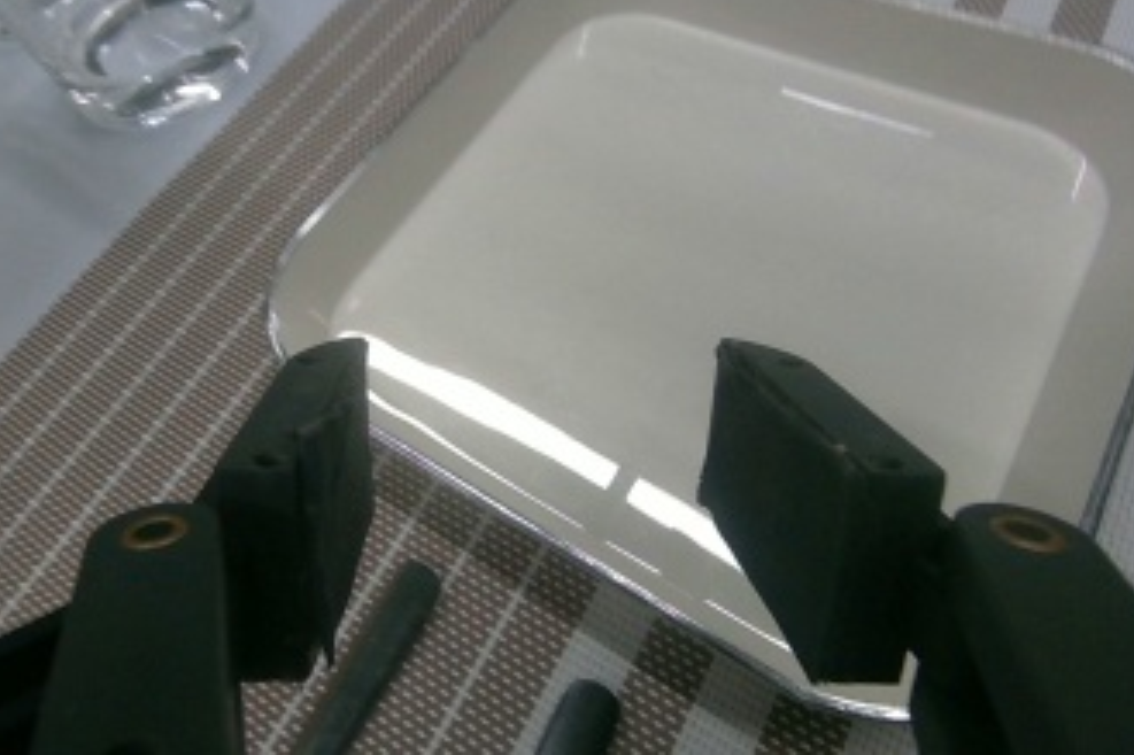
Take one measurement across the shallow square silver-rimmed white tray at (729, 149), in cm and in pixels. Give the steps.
Physical size ~ 16.0 cm
Edges: (454, 66), (1109, 469)
Apparent size = sqrt((1109 - 454)**2 + (469 - 66)**2) = 769 px
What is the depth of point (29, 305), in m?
0.193
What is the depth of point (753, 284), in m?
0.164
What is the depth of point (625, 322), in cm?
16.4
